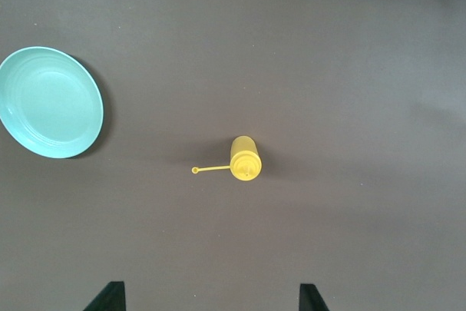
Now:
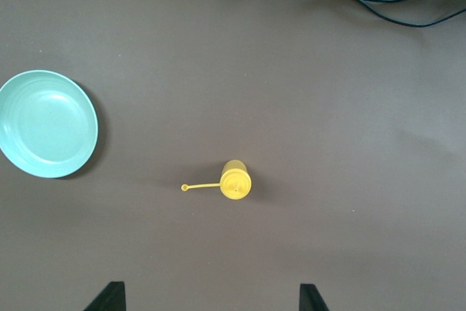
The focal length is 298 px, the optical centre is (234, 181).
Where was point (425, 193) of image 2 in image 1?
[436, 166]
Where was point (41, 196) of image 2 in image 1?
[52, 176]
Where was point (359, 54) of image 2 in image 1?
[376, 20]
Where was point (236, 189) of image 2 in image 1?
[247, 173]
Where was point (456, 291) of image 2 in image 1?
[458, 258]
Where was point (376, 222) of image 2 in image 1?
[384, 195]
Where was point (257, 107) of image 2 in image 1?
[266, 81]
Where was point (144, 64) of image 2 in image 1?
[146, 37]
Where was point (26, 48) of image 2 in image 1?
[20, 21]
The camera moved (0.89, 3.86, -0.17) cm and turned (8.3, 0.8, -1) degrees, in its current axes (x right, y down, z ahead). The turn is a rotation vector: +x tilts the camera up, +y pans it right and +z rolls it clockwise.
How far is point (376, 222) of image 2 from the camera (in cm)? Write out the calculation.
Same point in image 1: (384, 195)
Lens distortion: small
Without the rotation = (384, 195) rotated by (-8.3, -0.8, 1) degrees = (381, 241)
Disparity in y = 241 - 222 = 19 px
Pixels from centre = 241 - 181 = 60 px
Depth = (focal length · move down - pixels from centre · move ahead) / disparity = (298 · 3.86 - 60 · (-0.17)) / 19 = (1150.28 - (-10.2)) / 19 = 1160.48 / 19 = 61.1 cm
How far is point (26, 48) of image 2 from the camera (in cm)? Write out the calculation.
Same point in image 1: (20, 21)
Lens distortion: small
Without the rotation = (20, 21) rotated by (-8.3, -0.8, 1) degrees = (30, 68)
Disparity in y = 68 - 48 = 20 px
Pixels from centre = 68 - 181 = -113 px
Depth = (focal length · move down - pixels from centre · move ahead) / disparity = (298 · 3.86 - (-113) · (-0.17)) / 20 = (1150.28 - 19.21) / 20 = 1131.07 / 20 = 56.6 cm
